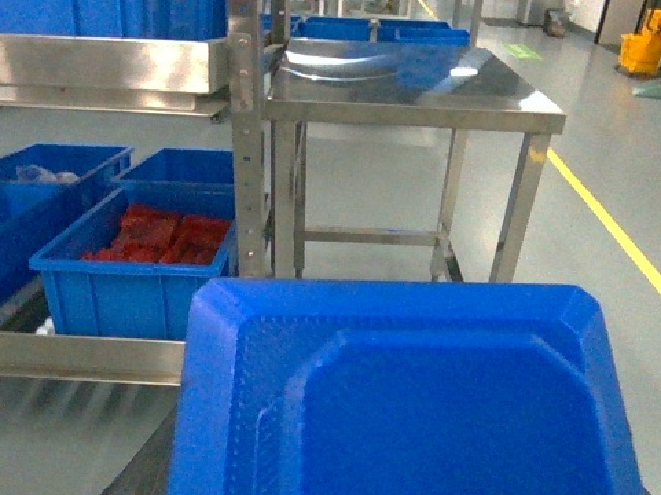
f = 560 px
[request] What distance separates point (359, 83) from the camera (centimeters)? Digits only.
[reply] 114.9
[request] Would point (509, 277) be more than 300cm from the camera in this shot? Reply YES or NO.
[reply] NO
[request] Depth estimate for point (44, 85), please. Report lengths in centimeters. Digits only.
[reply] 77.9
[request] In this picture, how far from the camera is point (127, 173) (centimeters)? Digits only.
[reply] 154.8
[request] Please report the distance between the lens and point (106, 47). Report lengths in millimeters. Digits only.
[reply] 760
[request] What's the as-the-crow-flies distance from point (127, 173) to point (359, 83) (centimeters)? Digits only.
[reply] 75.8
